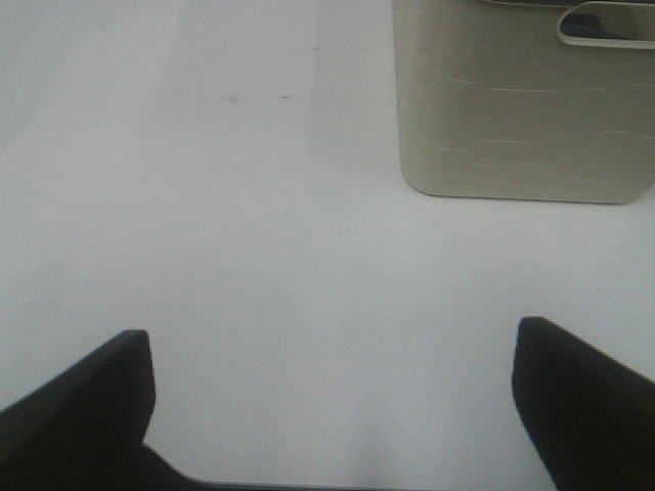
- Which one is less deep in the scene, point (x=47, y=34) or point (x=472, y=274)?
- Point (x=472, y=274).
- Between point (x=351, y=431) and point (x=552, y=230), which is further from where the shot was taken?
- Point (x=552, y=230).
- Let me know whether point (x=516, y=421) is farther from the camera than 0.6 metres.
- No.
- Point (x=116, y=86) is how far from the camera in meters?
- About 0.530 metres.
